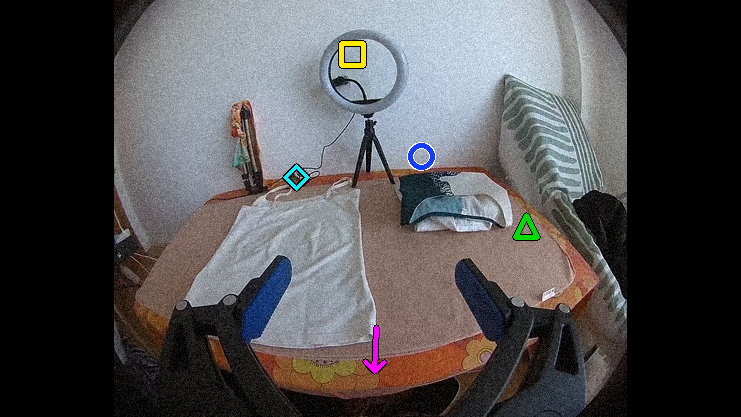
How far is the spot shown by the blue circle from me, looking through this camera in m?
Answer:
0.716m
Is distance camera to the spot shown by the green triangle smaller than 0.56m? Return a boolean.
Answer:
true
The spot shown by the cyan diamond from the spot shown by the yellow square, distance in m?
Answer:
0.476m
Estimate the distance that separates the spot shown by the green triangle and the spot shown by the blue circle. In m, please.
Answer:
0.455m
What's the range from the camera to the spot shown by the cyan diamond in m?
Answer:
0.684m
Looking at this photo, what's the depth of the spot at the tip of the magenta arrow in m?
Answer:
0.176m
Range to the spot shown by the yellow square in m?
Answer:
0.508m
